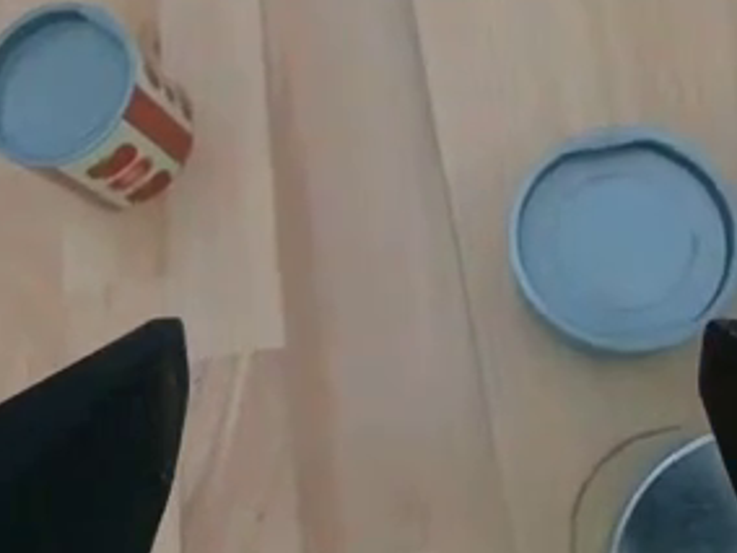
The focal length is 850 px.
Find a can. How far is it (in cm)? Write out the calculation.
Location: (81, 107)
Edges: (56, 175), (123, 29)
Span in the image = √((123 − 56)² + (175 − 29)²) = 161 px
Physical span ≈ 5.8 cm
Depth = focal length × physical span / span in the image = 850 × 5.8 / 161 = 30.6 cm
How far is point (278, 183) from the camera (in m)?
0.341
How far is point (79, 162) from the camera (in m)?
0.299
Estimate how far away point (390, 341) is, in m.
0.316
